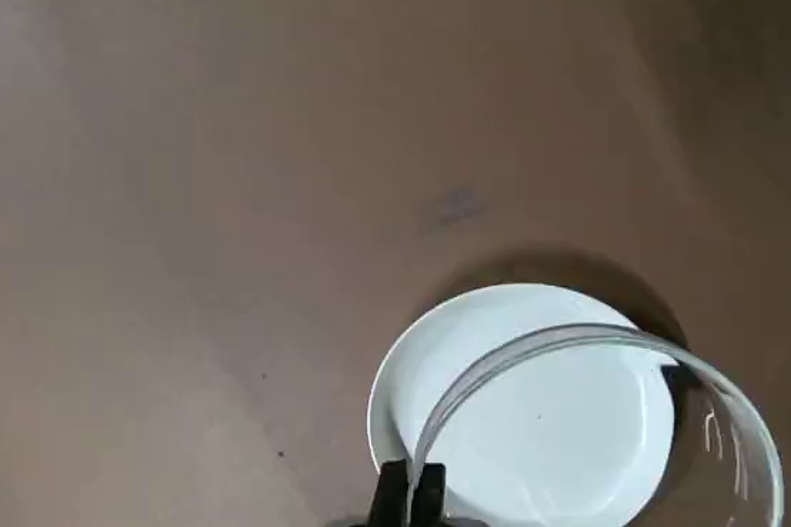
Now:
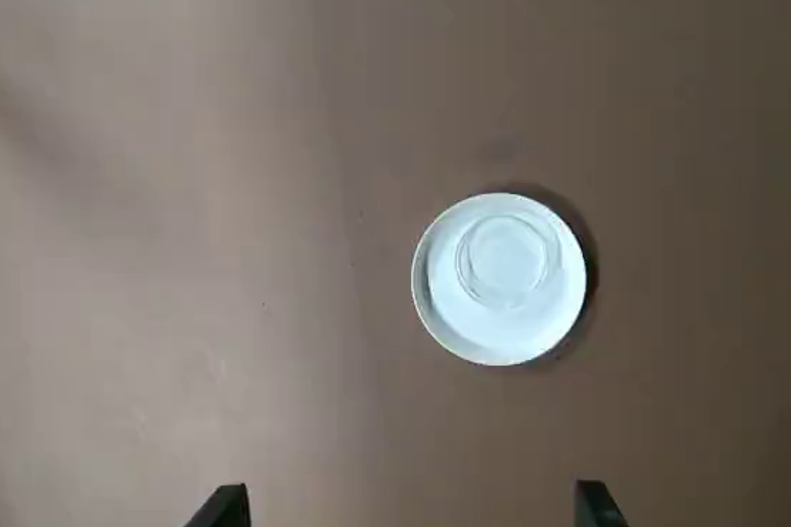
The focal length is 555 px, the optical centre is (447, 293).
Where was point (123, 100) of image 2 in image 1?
out of view
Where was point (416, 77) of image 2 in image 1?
[268, 127]
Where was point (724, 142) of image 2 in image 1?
out of view
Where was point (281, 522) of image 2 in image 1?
out of view
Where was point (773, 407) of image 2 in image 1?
out of view
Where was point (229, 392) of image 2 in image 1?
out of view
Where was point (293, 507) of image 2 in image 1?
out of view
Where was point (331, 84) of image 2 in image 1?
[137, 184]
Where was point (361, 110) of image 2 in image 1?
[201, 211]
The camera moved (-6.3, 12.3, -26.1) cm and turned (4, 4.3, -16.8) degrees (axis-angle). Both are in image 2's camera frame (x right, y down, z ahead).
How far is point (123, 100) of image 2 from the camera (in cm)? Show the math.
In image 1: out of view, so can't triangulate
Estimated depth: about 59.9 cm
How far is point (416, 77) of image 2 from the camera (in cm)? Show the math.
In image 1: (268, 127)
Lens distortion: small
Corrected for the turn = (268, 127) rotated by (-4, -4.3, 16.8) degrees = (277, 114)
Disparity in x = 277 - 416 = -139 px
Pixels from centre = 277 - 447 = -170 px
Depth = (focal length * move right - pixels from centre * move ahead) / disparity = (555 * (-6.3) - (-170) * (-26.1)) / (-139) = (-3496.5 - 4437) / (-139) = -7933.5 / (-139) = 57.1 cm
